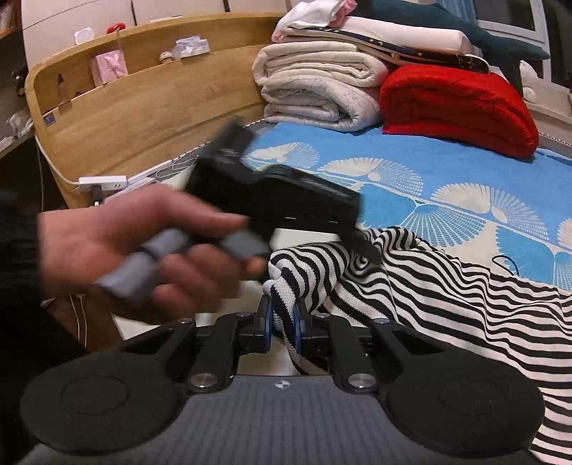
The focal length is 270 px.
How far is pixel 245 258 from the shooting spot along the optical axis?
176 mm

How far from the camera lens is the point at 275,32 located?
0.951 meters

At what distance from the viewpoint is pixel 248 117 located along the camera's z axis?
1.175 meters

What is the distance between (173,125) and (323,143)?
1.971 feet

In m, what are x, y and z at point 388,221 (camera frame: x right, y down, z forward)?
(0.195, -0.042, 0.471)

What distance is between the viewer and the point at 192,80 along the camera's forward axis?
0.902 m

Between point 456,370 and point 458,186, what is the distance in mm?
619

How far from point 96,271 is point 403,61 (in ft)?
3.502

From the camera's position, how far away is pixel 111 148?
76.9 cm

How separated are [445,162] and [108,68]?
1.155 meters

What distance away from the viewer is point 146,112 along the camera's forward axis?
82.0cm

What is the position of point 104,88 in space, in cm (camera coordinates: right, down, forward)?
(-63.5, -54.7, 65.5)

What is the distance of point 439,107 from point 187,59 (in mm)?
970

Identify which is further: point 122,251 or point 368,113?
point 368,113

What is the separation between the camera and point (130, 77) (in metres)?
0.711

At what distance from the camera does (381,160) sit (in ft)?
2.243

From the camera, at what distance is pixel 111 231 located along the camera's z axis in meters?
0.146

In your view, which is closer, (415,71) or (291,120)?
(415,71)

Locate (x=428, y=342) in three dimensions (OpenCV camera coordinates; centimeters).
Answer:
(4.7, 3.2, 7.3)

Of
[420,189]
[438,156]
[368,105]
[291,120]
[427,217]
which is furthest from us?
[291,120]

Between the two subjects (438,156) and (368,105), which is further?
(368,105)

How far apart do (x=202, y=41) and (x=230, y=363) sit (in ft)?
4.057

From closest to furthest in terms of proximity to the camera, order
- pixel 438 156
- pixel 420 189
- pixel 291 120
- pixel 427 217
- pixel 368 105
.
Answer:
pixel 427 217, pixel 420 189, pixel 438 156, pixel 368 105, pixel 291 120
